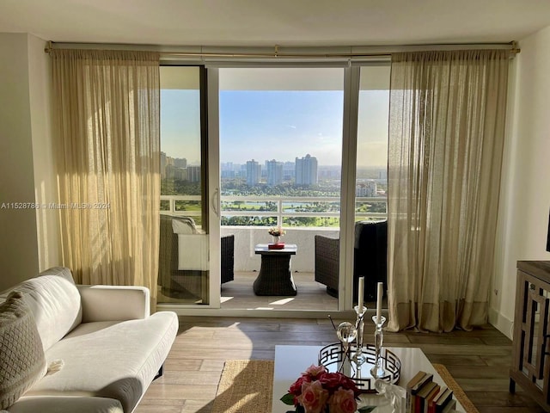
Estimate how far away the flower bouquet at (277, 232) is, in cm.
507.4
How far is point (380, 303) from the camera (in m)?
2.254
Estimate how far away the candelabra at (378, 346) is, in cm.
228.9
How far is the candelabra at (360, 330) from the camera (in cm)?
240.4
